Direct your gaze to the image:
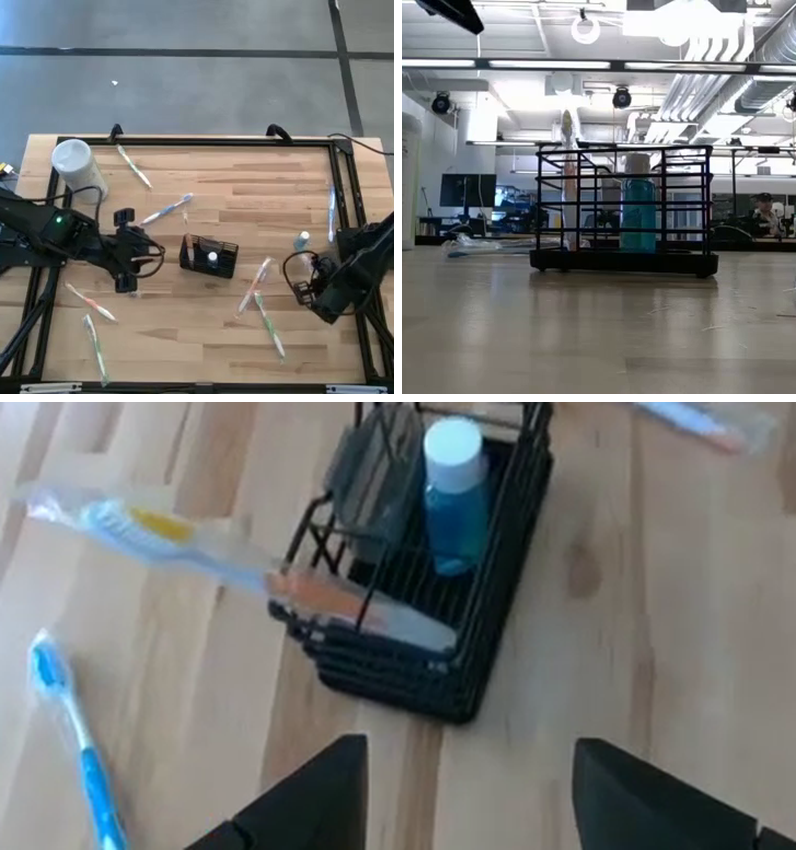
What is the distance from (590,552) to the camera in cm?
34.7

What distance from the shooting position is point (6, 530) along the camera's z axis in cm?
40.9

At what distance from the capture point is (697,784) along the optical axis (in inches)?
11.63

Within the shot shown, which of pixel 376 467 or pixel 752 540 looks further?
pixel 752 540

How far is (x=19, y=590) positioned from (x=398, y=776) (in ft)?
0.818

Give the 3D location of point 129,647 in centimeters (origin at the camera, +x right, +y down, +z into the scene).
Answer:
(-14.6, 1.2, 36.6)

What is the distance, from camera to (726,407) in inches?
14.37

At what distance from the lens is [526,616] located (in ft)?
1.111

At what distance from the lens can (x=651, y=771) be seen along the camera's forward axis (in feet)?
0.293

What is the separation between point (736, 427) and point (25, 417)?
0.431m

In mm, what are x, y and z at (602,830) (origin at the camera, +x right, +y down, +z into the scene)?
(28, 28, 90)

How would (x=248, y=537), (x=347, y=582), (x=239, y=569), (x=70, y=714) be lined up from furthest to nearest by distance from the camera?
(x=248, y=537), (x=70, y=714), (x=347, y=582), (x=239, y=569)

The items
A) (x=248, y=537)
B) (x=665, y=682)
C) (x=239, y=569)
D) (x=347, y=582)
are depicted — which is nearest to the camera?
(x=239, y=569)

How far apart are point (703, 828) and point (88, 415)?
1.501ft

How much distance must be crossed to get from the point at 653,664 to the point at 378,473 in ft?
0.520

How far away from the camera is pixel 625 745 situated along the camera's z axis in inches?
12.08

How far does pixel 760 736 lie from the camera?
29.9 cm

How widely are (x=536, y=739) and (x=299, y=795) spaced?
9.73 inches

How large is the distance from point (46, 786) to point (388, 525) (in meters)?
0.224

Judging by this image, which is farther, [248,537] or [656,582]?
[248,537]

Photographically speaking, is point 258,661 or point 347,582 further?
point 258,661

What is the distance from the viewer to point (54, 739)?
0.352 m

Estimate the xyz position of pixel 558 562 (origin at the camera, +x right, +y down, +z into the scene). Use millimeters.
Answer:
(83, -32, 347)
